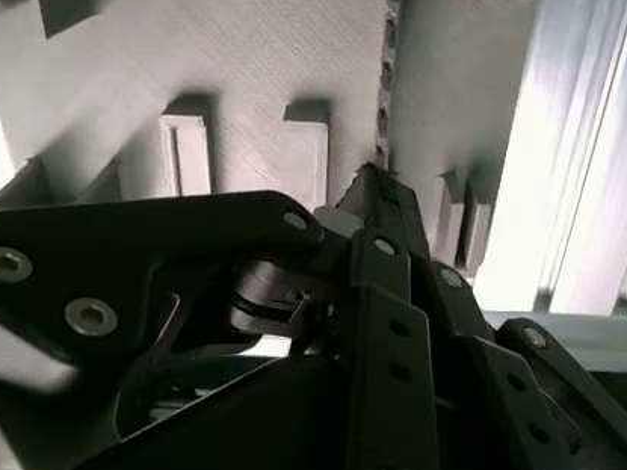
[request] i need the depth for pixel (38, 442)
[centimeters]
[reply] 7.2 centimeters.
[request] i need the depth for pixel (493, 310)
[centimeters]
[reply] 29.2 centimeters.
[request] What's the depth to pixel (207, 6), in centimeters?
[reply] 22.0 centimeters.
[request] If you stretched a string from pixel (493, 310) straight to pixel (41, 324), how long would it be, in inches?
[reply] 9.9 inches.
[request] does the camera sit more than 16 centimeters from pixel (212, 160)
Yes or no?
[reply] Yes.
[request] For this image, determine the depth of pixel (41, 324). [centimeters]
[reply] 7.3 centimeters.
